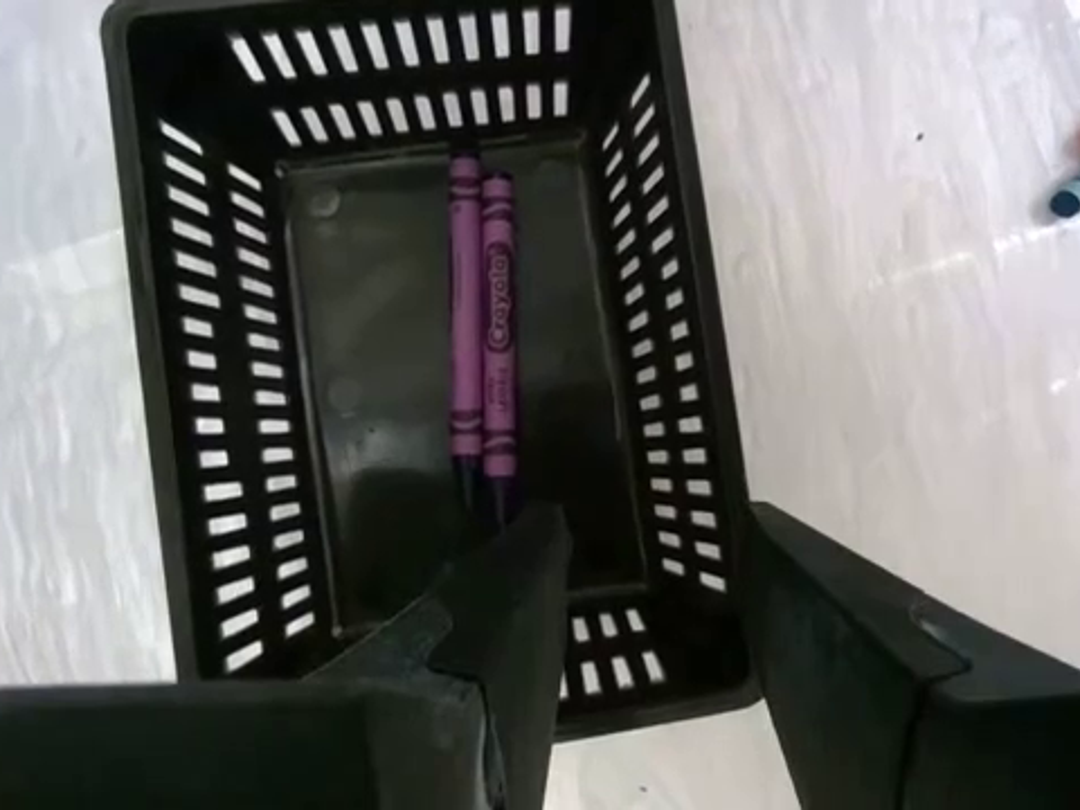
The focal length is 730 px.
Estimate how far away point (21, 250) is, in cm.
18.7
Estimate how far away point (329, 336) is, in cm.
19.2
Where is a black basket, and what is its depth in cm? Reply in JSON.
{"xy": [295, 104], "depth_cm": 17.1}
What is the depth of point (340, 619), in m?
0.186
